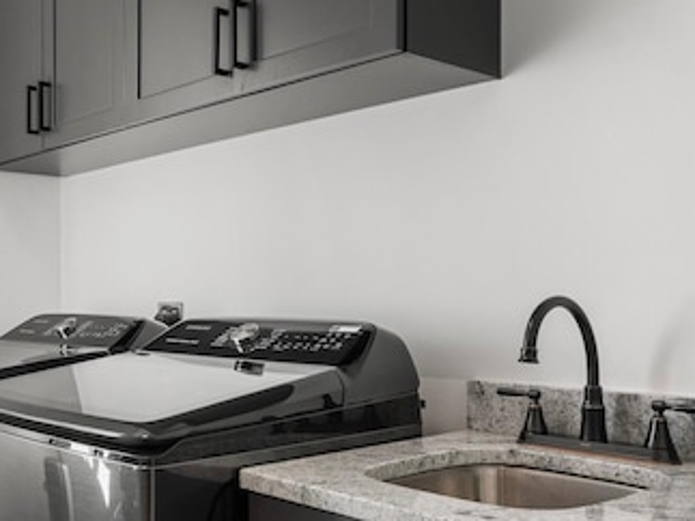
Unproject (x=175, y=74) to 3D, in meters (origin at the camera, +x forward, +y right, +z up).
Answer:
(2.07, -0.43, 0.46)

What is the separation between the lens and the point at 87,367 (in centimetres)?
195

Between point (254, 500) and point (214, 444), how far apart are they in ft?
0.39

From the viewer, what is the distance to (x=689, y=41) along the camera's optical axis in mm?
1665

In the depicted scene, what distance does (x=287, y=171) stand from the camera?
91.3 inches

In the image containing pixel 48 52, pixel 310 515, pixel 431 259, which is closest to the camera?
pixel 310 515

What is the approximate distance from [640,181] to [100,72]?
4.71 feet

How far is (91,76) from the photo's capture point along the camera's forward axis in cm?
236

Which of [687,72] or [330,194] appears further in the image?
[330,194]

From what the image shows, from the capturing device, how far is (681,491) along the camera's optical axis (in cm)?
134

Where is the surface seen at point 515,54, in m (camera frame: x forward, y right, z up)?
(1.90, 0.35, 0.43)

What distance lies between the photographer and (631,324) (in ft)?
5.61

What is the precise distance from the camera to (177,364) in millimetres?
1909

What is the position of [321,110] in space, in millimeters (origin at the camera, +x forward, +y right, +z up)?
(2149, -70, 372)

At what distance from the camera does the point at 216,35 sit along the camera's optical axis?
1949 mm

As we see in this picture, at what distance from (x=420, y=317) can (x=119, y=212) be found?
1317 millimetres

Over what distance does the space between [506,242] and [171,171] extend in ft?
3.99

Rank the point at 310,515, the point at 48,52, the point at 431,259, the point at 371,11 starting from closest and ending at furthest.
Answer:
the point at 310,515
the point at 371,11
the point at 431,259
the point at 48,52

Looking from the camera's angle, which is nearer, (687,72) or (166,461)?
(166,461)

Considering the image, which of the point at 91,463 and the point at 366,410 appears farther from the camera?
the point at 366,410

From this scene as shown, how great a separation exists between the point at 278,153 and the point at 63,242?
1219mm

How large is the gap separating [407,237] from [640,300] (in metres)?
0.56

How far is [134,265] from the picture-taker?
2.80 metres
